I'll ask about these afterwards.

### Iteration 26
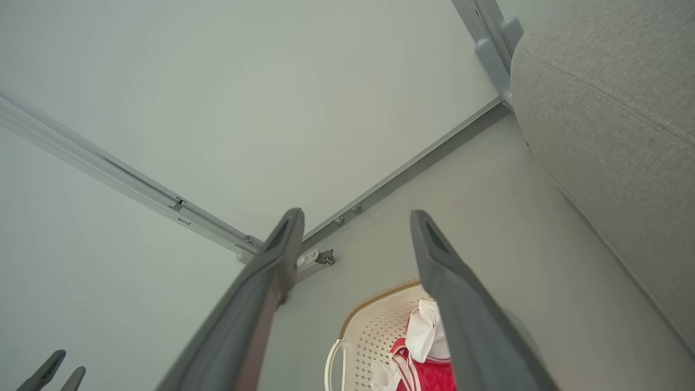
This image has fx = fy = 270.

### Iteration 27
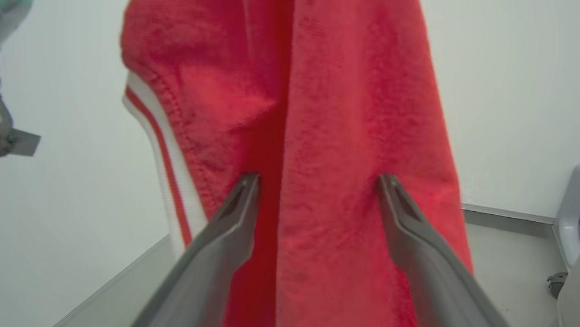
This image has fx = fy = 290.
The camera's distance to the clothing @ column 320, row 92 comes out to 0.097 m.
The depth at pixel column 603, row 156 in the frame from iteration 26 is 0.231 m.
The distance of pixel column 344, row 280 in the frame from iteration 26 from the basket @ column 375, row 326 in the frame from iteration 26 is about 0.314 m.
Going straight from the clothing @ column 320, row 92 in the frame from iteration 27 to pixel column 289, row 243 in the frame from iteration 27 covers 0.053 m.
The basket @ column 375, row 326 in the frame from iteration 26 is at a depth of 0.526 m.
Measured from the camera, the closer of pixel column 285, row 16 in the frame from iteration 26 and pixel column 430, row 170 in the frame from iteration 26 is pixel column 285, row 16 in the frame from iteration 26.
